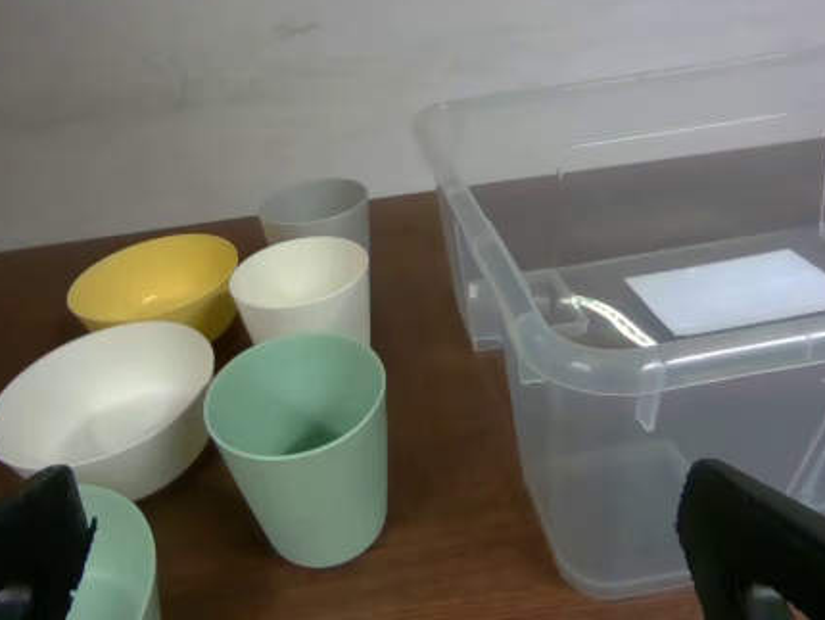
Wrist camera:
During a left-to-right gripper sweep in the camera's view, is the green cup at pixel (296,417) reached after or before the gripper's present spot?
(A) before
(B) after
A
Does a leftward nudge carry the container at pixel (753,200) toward the centre or away from the centre of the image?
(A) toward the centre
(B) away from the centre
A
